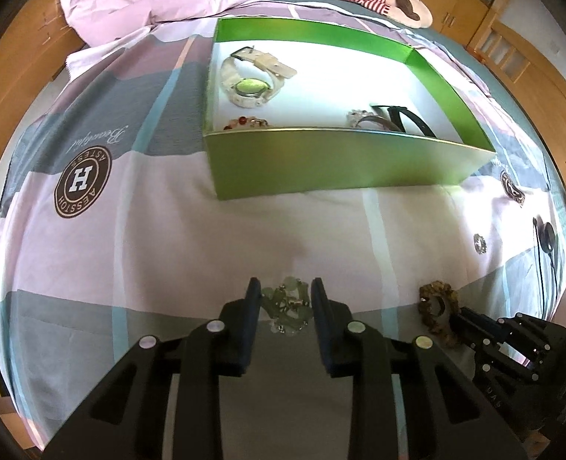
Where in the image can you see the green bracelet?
[288,308]

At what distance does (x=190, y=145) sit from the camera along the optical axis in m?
0.182

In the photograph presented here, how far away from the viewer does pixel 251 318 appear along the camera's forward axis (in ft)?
0.294

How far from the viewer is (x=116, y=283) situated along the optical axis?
0.133 m

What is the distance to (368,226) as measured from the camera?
0.582ft

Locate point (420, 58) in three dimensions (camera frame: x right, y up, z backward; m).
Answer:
(0.196, 0.244, -0.209)

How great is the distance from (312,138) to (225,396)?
17.2cm

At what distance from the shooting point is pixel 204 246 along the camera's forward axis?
154 mm

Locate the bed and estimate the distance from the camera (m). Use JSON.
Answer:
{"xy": [173, 250], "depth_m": 0.149}

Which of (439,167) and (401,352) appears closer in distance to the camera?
(401,352)

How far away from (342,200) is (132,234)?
0.170 metres

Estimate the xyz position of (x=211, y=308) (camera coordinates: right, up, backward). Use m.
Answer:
(-0.048, -0.053, -0.140)

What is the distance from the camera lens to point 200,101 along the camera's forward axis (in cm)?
20.3

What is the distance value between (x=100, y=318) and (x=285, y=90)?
0.933 feet

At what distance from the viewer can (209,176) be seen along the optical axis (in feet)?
0.568

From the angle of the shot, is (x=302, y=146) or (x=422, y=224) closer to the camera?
(x=302, y=146)

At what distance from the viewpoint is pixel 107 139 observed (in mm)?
174

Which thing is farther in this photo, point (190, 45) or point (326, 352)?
point (190, 45)
